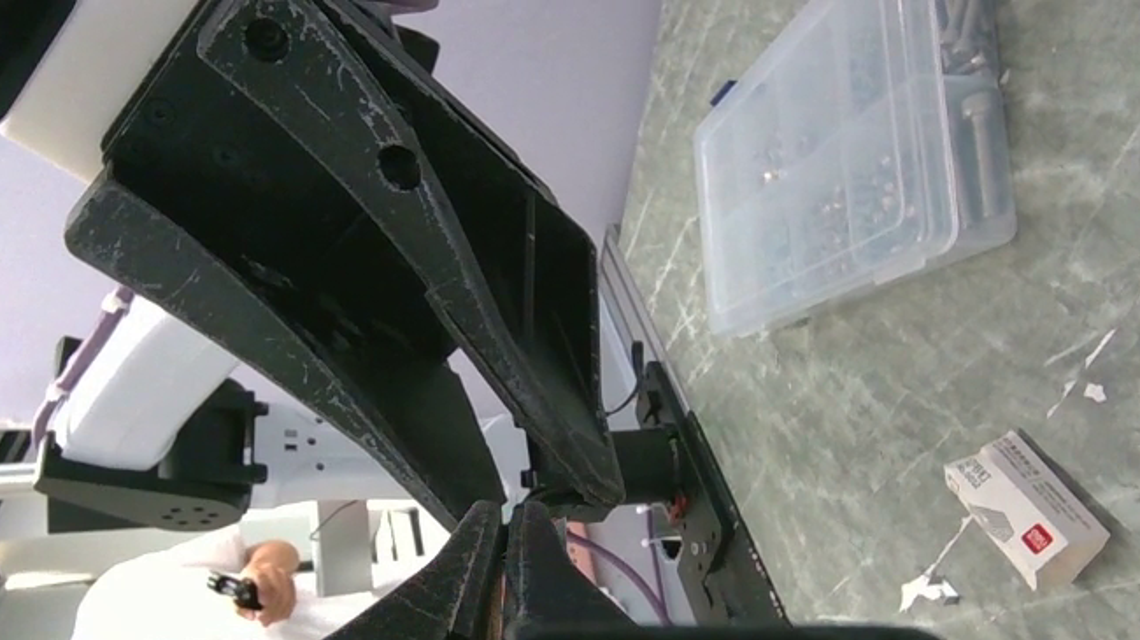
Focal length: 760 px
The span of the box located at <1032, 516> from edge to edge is three centimetres.
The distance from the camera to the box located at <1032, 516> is twenty-seven centimetres.
